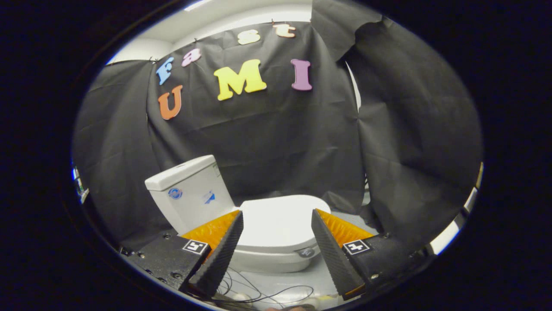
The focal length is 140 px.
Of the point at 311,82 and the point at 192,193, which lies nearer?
the point at 192,193

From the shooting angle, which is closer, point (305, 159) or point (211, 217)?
point (211, 217)

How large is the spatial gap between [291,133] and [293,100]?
283 mm

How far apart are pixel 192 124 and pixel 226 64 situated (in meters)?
0.638

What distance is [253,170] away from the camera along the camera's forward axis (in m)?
1.094

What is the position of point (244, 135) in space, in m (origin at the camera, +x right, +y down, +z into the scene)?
(-0.263, -0.183, 1.008)

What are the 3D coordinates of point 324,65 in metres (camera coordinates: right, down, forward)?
(0.333, -0.789, 0.772)

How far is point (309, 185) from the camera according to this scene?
111.0 centimetres

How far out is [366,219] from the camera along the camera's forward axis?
2.192 feet

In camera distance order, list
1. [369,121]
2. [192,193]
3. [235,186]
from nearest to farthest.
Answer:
[192,193] < [369,121] < [235,186]

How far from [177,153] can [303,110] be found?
1.174 m

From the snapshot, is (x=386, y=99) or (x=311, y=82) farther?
(x=311, y=82)

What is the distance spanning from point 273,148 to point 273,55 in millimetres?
864

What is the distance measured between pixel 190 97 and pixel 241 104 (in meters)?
0.487

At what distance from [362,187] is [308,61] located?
3.816 feet

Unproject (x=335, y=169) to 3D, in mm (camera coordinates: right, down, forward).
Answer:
(418, 103, 991)

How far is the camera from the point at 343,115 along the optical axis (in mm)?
863

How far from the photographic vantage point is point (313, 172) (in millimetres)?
1068

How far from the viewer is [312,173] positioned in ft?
3.519

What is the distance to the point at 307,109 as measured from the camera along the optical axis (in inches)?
37.13

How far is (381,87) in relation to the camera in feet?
1.531

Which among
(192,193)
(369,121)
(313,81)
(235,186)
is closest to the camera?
(192,193)

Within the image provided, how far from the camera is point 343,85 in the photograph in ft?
2.555
